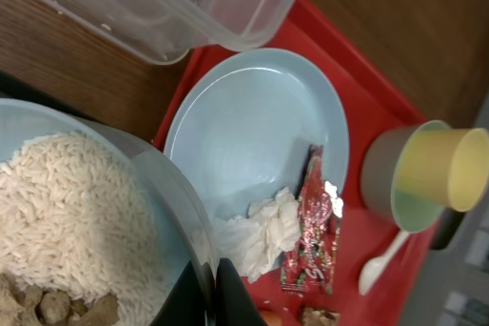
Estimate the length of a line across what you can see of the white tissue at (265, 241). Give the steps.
Actual span ≈ 5.1 cm
Edges: (249, 207), (274, 261)
Apparent span = sqrt((274 - 249)^2 + (261 - 207)^2) = 60 px
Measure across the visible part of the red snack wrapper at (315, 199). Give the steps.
Actual span ≈ 13.6 cm
Edges: (305, 291), (322, 148)
Apparent span = sqrt((322 - 305)^2 + (291 - 148)^2) = 144 px
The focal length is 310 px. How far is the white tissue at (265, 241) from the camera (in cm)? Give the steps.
Distance = focal length * actual span / apparent span = 310 * 5.1 / 60 = 26.4 cm
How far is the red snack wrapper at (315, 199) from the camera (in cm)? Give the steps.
Distance = focal length * actual span / apparent span = 310 * 13.6 / 144 = 29.3 cm
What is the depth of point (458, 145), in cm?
25.9
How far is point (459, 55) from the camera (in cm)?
40.0
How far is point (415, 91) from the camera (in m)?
0.368
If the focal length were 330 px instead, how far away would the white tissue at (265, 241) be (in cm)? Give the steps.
Distance = focal length * actual span / apparent span = 330 * 5.1 / 60 = 28.0 cm
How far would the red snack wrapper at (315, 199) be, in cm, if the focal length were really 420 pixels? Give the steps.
Distance = focal length * actual span / apparent span = 420 * 13.6 / 144 = 39.7 cm
